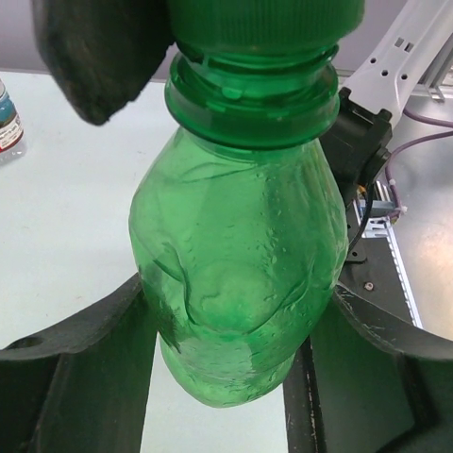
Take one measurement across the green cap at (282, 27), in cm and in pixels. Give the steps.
Physical span: about 2.9 cm
Opposite edges: (172, 27), (355, 27)
Apparent span = 355 - 172 = 183 px
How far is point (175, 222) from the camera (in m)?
0.085
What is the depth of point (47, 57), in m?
0.045
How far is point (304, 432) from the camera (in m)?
0.335
